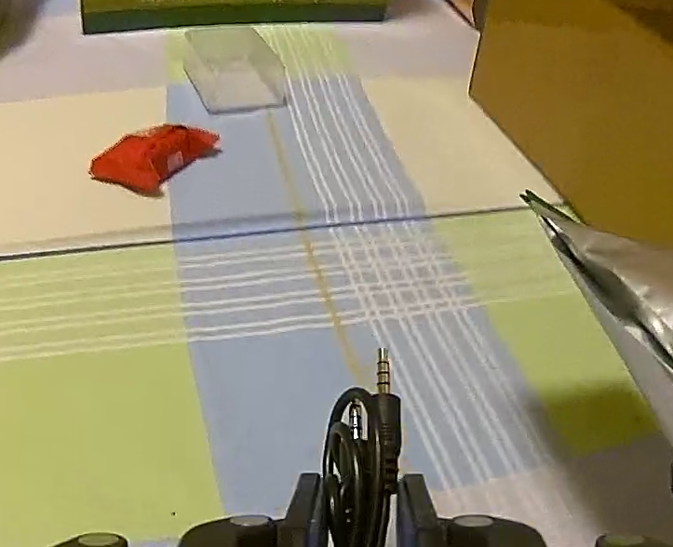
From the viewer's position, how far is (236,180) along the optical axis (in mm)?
402

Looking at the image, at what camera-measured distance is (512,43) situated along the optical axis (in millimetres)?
451

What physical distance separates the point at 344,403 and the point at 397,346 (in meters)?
0.152

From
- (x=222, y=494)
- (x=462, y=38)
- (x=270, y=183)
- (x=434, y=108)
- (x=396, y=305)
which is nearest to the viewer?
(x=222, y=494)

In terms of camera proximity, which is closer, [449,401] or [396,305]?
[449,401]

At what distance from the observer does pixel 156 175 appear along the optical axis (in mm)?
378

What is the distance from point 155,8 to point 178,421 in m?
0.403

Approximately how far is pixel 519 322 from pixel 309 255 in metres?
0.112

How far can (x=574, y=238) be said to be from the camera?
0.197 meters

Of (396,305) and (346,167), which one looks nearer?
(396,305)

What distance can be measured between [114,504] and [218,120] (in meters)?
0.282

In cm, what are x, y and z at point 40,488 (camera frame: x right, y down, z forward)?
(-11.3, 8.0, 23.9)

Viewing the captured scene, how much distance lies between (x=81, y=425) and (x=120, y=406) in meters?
0.018

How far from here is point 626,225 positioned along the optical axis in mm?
369

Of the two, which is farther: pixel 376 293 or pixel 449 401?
pixel 376 293

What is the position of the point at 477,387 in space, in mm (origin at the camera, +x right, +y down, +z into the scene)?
(62, 50, 302)

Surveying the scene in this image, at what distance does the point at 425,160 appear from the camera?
44.3cm

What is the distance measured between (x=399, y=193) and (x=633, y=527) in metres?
0.235

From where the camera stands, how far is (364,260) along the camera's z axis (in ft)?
1.185

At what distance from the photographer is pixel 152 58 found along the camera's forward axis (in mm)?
514

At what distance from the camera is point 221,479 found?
253 mm

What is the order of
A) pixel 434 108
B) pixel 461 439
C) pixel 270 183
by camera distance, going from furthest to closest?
pixel 434 108 → pixel 270 183 → pixel 461 439

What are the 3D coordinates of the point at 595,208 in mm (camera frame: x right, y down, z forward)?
(154, -40, 396)
